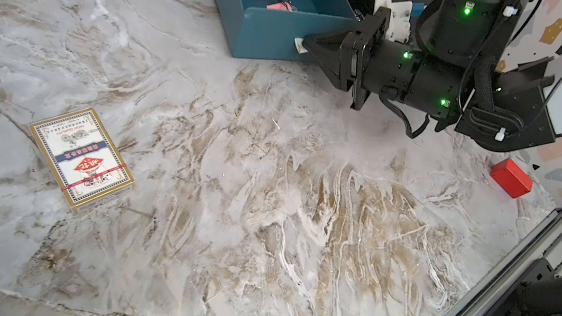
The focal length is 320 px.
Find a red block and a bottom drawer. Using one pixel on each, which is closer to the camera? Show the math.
Red block: at (508, 174), depth ≈ 54.2 cm
Bottom drawer: at (261, 32), depth ≈ 40.6 cm
Compare the depths: 40.6 < 54.2
Answer: bottom drawer
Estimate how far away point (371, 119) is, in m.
0.496
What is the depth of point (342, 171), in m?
0.435
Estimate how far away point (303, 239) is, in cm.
37.3
